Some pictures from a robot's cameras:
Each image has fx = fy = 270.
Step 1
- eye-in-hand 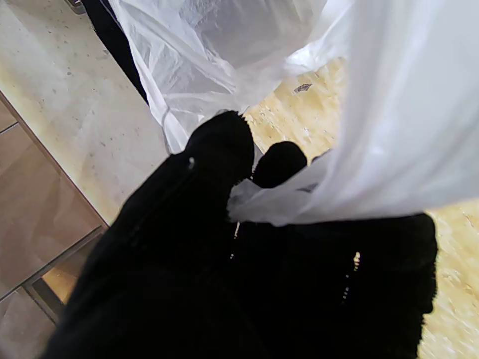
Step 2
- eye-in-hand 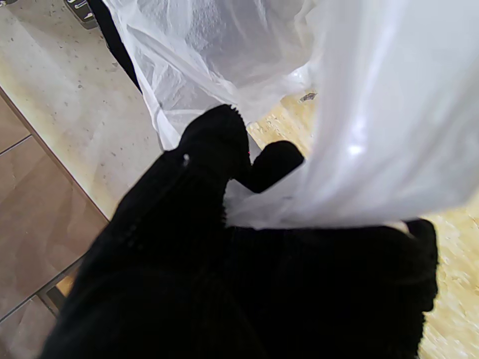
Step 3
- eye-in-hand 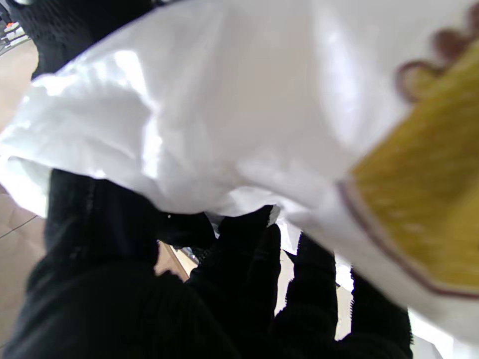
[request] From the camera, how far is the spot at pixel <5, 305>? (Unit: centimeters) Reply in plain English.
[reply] The photo places the spot at pixel <5, 305> at a depth of 50.5 cm.
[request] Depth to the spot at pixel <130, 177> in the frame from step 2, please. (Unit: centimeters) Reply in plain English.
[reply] The depth of the spot at pixel <130, 177> in the frame from step 2 is 50.6 cm.
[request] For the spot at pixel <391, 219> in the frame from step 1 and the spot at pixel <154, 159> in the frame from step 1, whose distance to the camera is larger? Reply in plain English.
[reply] As for the spot at pixel <391, 219> in the frame from step 1 and the spot at pixel <154, 159> in the frame from step 1, the farther away is the spot at pixel <154, 159> in the frame from step 1.
